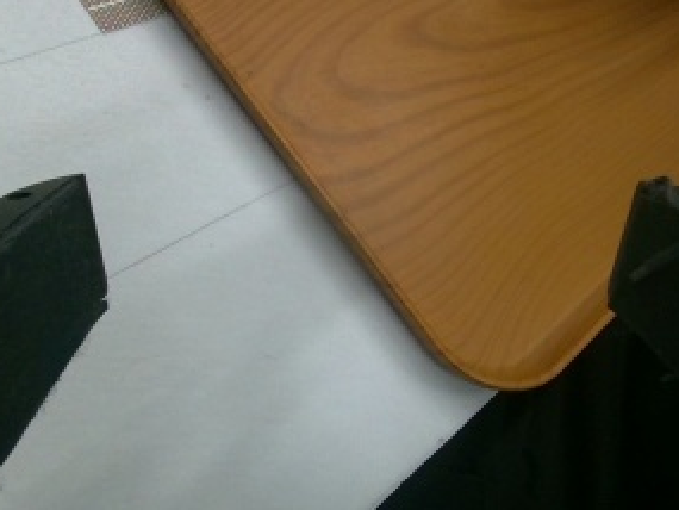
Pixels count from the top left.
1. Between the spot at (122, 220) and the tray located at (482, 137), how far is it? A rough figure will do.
Approximately 15 centimeters
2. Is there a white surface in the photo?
Yes, there is a white surface in the photo.
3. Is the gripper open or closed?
Open
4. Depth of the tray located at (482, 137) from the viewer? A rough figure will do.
Approximately 23 centimeters
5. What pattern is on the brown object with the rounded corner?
Wavy wood grain
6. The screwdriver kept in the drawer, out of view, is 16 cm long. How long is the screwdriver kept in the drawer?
The screwdriver in the drawer is 16 cm long.
